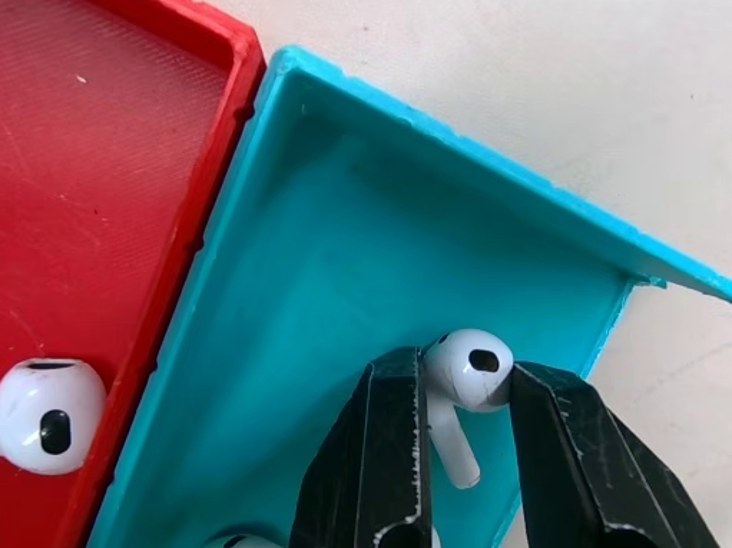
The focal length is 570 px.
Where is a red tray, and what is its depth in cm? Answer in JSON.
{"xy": [116, 100], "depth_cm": 8.5}
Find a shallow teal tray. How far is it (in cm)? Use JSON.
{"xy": [368, 232], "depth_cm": 9.8}
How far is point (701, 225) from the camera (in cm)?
11.3
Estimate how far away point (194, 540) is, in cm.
10.4
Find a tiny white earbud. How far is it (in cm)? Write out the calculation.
Position in the image: (47, 405)
Edges: (19, 465), (58, 359)
Size in pixels = sqrt((58 - 19)^2 + (465 - 359)^2) = 113 px
Physical size: about 1.7 cm
Distance = focal length * physical size / size in pixels = 570 * 1.7 / 113 = 8.6 cm
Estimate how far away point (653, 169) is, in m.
0.109
